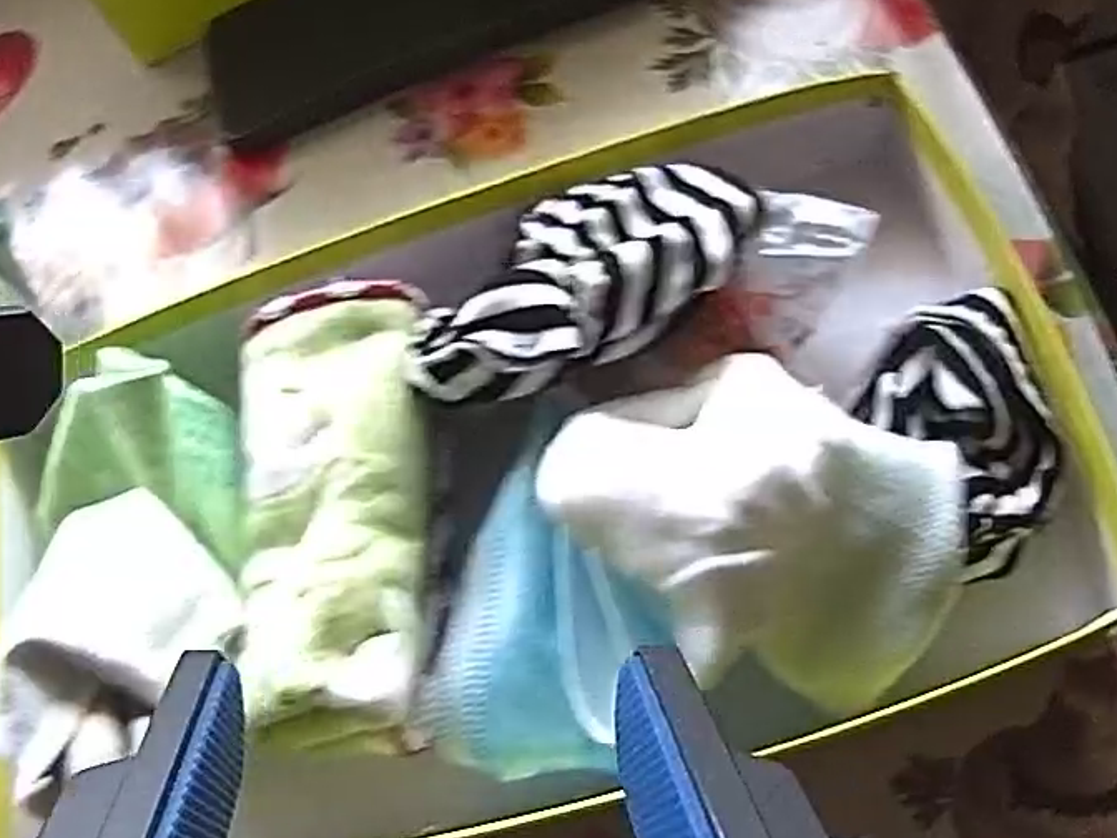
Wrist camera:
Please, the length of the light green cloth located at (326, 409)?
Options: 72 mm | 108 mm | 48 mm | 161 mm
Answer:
108 mm
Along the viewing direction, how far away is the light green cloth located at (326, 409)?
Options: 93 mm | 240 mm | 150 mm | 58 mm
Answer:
240 mm
